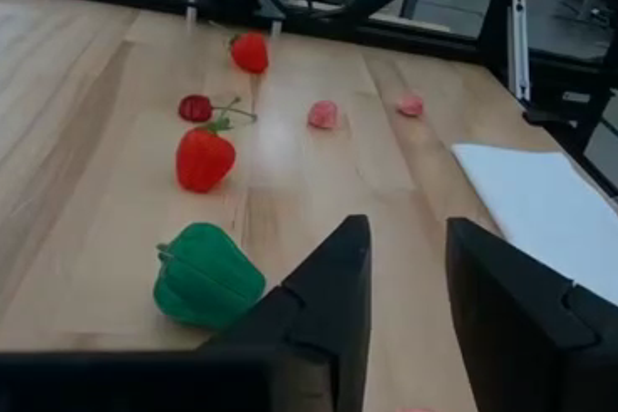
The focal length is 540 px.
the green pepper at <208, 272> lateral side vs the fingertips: left
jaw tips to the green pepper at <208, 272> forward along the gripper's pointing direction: 5 inches
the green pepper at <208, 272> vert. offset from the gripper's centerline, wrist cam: down by 3 inches
